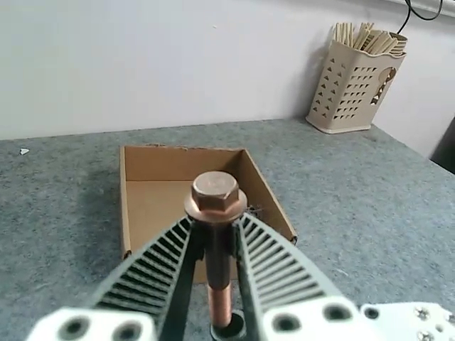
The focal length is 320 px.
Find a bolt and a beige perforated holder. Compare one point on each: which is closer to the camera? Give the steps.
Bolt: at (215, 196), depth ≈ 10.8 cm
Beige perforated holder: at (355, 89), depth ≈ 58.7 cm
Comparison: 10.8 < 58.7
Answer: bolt
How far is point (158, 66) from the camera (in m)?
0.45
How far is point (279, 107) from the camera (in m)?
0.61
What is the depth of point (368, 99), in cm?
62.5
